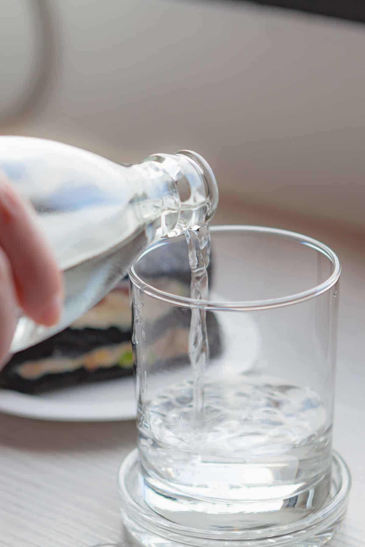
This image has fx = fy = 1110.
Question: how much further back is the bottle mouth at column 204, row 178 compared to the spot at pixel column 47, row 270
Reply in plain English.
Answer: Around 7.9 centimeters deeper.

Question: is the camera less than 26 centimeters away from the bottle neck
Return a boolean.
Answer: false

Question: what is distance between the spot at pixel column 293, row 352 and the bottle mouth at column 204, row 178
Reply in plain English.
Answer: Estimated: 7.3 centimeters.

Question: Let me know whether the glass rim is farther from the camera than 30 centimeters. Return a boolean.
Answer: true

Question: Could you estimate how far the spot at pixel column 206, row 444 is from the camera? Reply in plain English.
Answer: Maybe 40.9 centimeters.

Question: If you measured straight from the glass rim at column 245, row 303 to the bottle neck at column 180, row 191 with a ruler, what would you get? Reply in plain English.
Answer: Looks like 5.0 centimeters.

